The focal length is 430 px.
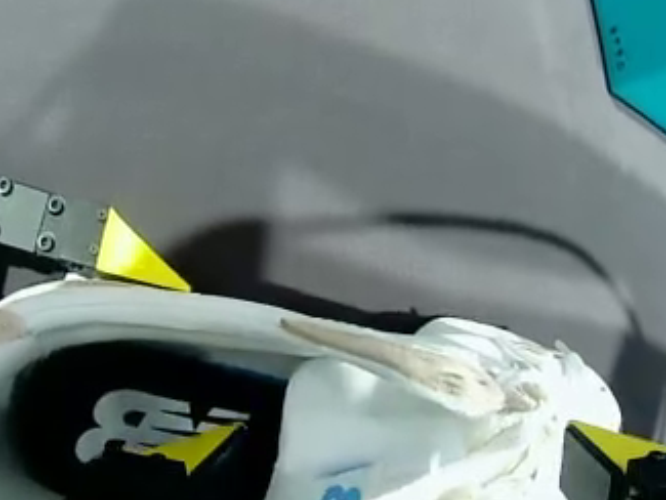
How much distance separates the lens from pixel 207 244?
184mm

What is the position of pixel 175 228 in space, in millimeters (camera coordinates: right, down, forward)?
(-69, -10, 180)

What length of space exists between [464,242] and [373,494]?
0.161 m

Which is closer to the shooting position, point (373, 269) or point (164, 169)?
point (164, 169)

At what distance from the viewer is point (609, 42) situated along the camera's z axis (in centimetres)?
29.5

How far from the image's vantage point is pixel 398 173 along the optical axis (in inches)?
8.63

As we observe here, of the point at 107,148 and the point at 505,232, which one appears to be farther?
the point at 505,232

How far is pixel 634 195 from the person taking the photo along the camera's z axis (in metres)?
0.293

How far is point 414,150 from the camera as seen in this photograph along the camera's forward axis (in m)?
0.224

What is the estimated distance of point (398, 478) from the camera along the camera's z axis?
95 millimetres

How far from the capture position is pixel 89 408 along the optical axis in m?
0.118

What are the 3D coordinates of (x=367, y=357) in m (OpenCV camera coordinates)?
(0.007, 0.023, 0.091)

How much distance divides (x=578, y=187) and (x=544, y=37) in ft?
0.402

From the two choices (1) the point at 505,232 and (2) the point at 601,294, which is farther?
(2) the point at 601,294

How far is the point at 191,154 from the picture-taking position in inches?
7.30

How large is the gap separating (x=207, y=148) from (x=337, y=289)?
88 mm

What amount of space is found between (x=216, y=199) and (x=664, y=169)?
39.1 cm

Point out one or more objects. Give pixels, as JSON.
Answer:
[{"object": "tongue", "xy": [349, 419]}]
